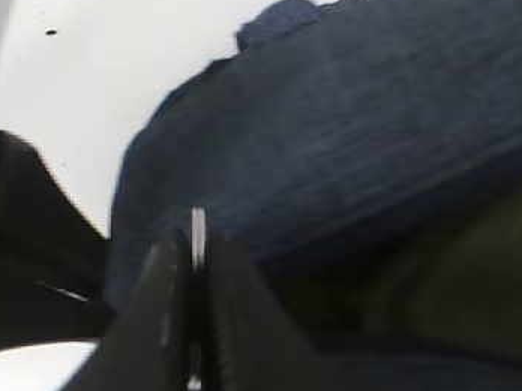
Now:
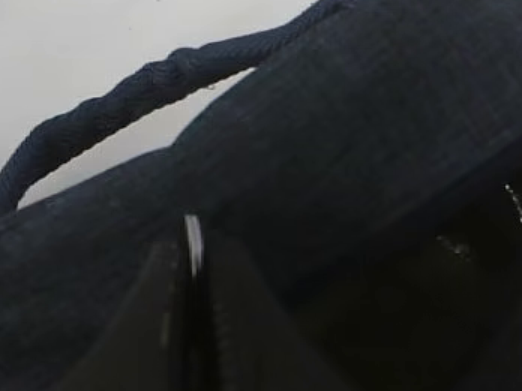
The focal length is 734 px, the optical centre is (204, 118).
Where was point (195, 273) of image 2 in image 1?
on the gripper
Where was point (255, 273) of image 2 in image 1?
on the gripper
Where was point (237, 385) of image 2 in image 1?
on the gripper
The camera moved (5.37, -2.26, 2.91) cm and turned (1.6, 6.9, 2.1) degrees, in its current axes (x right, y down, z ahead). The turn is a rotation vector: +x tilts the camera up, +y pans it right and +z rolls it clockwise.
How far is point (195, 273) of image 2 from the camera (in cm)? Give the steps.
In image 1: it moves with the camera, so can't triangulate
Estimated depth ≈ 10.4 cm
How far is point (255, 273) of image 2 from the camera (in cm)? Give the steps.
In image 1: it moves with the camera, so can't triangulate
Estimated depth ≈ 10.2 cm
